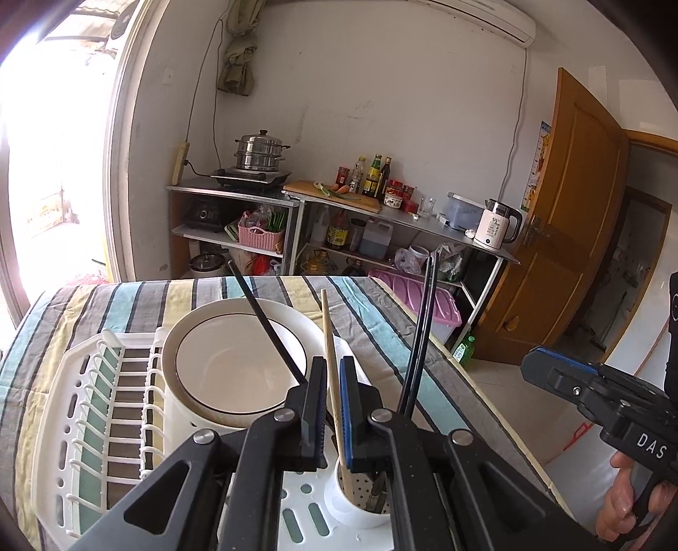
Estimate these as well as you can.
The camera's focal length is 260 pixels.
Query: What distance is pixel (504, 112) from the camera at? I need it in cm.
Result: about 104.7 centimeters
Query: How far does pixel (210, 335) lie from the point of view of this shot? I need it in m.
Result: about 0.229 meters
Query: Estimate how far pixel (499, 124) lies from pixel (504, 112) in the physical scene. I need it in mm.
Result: about 103 millimeters
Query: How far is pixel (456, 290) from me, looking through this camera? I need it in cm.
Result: about 151.5 centimeters
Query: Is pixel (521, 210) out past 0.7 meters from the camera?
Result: yes
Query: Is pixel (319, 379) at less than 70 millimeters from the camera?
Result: no
